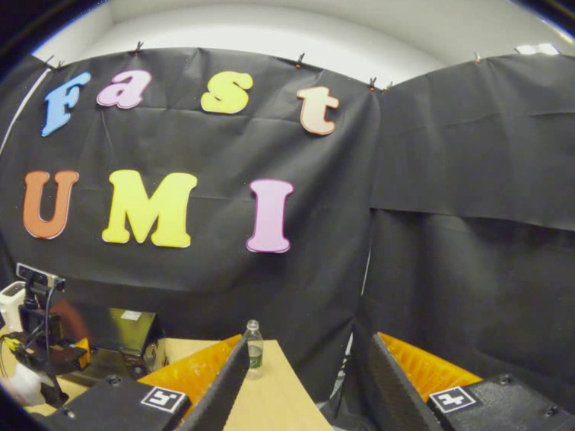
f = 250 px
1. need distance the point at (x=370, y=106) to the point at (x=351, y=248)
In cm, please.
80.8
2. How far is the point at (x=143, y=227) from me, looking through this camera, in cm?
79.6
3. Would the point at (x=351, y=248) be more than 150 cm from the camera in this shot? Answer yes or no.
no
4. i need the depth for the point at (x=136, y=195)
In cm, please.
79.3
